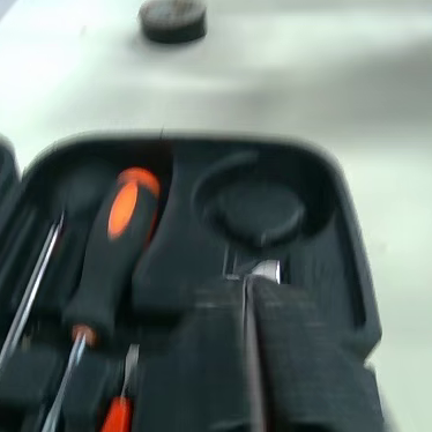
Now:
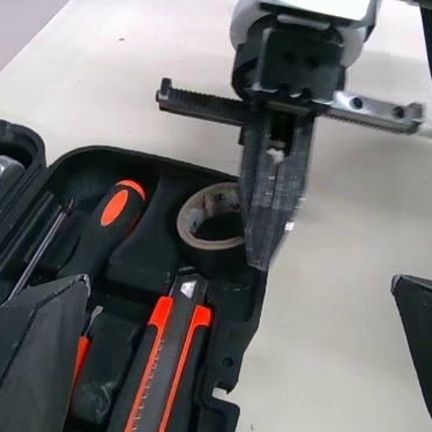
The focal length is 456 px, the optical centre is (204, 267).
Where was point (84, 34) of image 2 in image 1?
[39, 27]
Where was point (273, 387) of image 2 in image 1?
[409, 416]
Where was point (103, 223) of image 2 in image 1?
[111, 233]
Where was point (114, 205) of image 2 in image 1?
[122, 206]
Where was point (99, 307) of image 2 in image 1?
[134, 348]
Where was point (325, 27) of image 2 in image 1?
out of view
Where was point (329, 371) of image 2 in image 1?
out of view
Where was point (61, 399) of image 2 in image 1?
on the gripper
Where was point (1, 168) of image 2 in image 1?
out of view
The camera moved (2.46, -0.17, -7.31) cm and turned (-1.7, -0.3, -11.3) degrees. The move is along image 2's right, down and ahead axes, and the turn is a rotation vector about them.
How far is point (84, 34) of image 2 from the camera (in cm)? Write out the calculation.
Match in image 1: (39, 27)
Lens distortion: too large to triangulate
Depth by eye ≈ 41.7 cm
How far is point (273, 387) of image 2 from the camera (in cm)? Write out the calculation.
Match in image 1: (409, 416)
Lens distortion: small
Without the rotation = (409, 416) rotated by (1.7, 0.3, 11.3) degrees = (378, 439)
Parallax in x = 378 − 273 = 105 px
Pixels from centre = 378 − 204 = 174 px
Depth = (focal length × move right − pixels from centre × move ahead) / parallax = (456 × 2.46 − 174 × (-7.31)) / 105 = (1121.76 − (-1271.94)) / 105 = 2393.7 / 105 = 22.8 cm
